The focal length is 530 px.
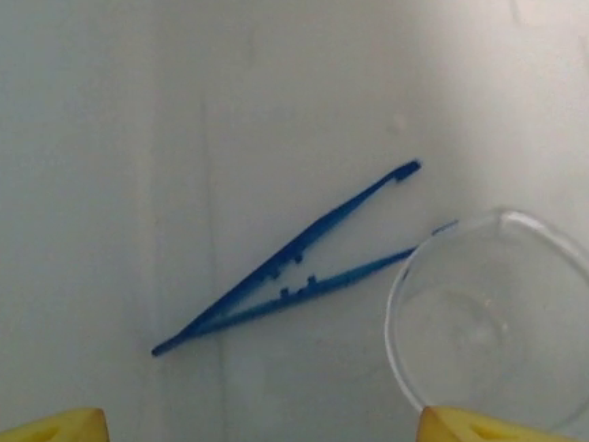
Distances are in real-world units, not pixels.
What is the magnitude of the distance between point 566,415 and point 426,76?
0.12 meters

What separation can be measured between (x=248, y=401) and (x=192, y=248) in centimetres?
5.6

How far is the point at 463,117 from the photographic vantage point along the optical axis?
0.630 feet

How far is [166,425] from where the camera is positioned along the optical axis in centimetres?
17.2

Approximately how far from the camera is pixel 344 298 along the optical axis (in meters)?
0.18

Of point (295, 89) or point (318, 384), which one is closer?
point (318, 384)

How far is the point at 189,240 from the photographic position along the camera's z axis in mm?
188

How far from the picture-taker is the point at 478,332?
0.566ft

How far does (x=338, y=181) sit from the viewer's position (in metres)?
0.19

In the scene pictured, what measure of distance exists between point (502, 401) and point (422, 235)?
0.187 ft

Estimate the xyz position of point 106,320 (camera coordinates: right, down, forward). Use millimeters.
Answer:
(-66, 35, 181)

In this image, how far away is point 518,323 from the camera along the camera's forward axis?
0.563ft

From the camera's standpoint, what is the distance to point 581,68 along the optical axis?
19.4 cm

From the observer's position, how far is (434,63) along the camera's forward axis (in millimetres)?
199

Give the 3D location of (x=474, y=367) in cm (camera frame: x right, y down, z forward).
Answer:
(5.6, 4.6, 17.0)

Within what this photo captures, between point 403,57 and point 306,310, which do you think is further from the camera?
point 403,57

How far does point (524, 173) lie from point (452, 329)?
2.30 inches

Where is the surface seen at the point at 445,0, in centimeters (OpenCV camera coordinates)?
(5.6, -8.2, 20.5)

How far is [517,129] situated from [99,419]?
0.16 meters

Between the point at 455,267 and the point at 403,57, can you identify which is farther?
the point at 403,57

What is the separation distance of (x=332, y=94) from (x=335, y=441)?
0.12m
